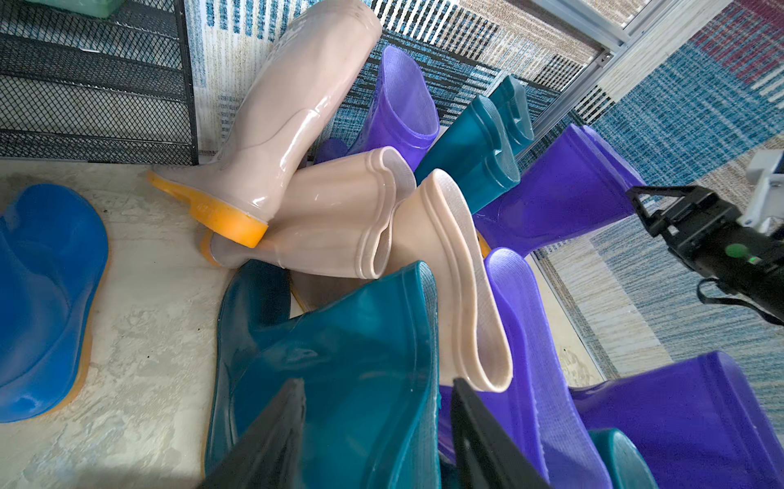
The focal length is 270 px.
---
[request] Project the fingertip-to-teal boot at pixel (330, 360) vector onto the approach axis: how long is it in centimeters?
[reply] 10.0 cm
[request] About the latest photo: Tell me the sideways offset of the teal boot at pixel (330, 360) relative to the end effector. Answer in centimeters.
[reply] Left 4.1 cm
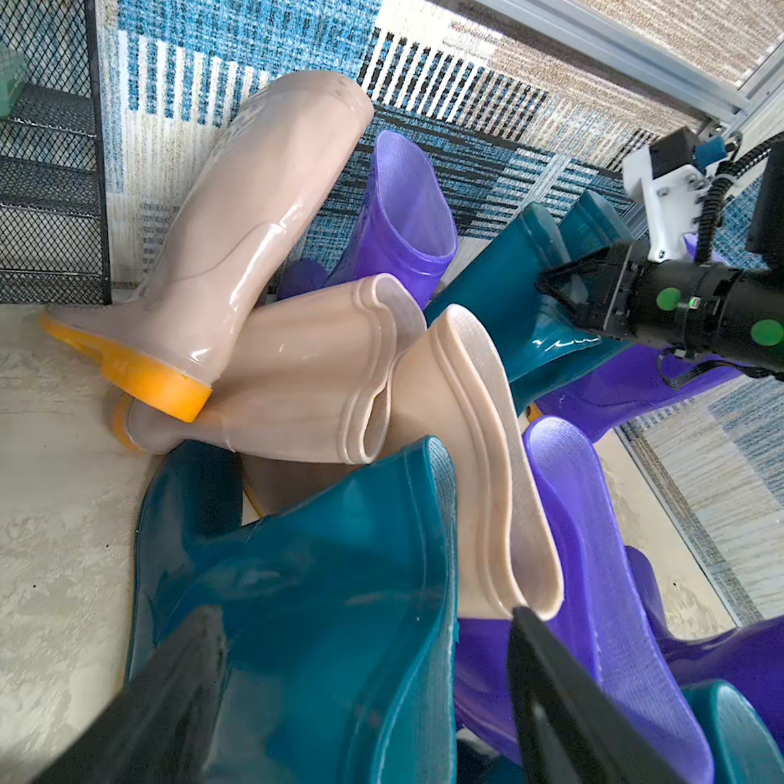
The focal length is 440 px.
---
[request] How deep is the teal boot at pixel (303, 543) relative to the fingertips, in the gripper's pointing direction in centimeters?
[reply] 13.1 cm
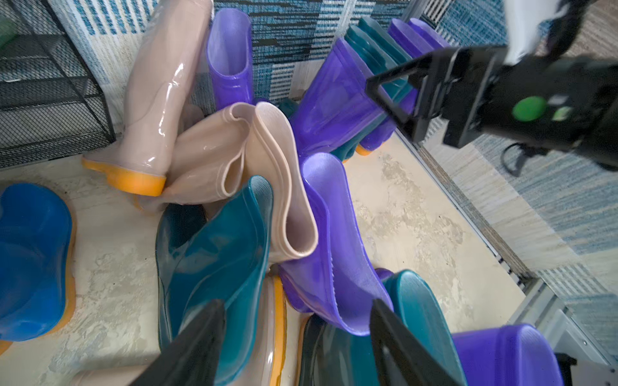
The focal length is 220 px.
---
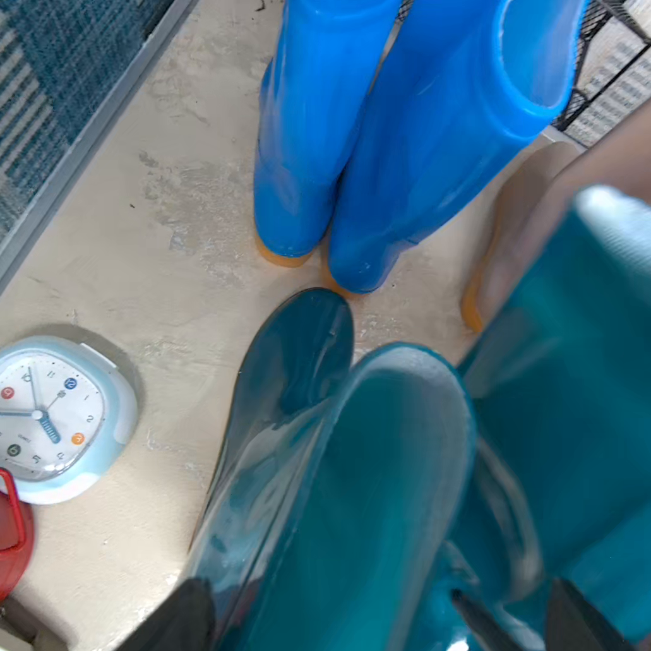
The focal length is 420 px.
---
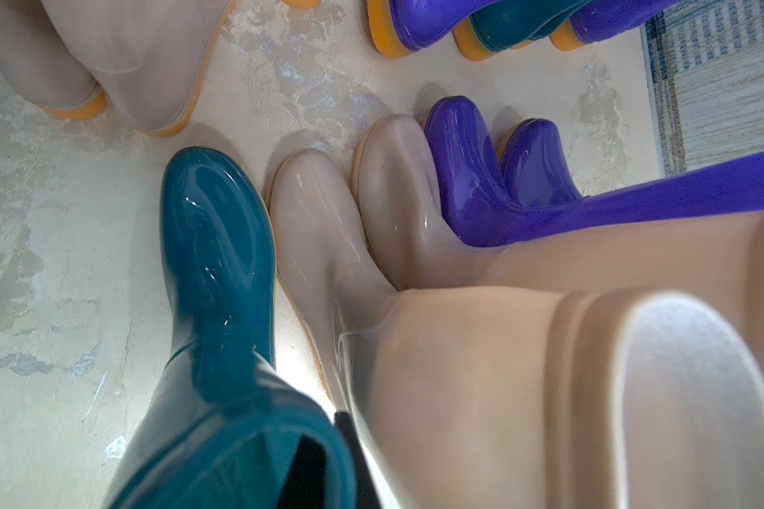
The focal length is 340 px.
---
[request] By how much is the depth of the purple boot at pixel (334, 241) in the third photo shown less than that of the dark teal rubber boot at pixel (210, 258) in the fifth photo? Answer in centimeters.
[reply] 5.6 cm
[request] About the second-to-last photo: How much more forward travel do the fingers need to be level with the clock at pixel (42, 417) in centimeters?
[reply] 18.0 cm
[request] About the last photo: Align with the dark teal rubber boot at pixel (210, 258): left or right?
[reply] Left
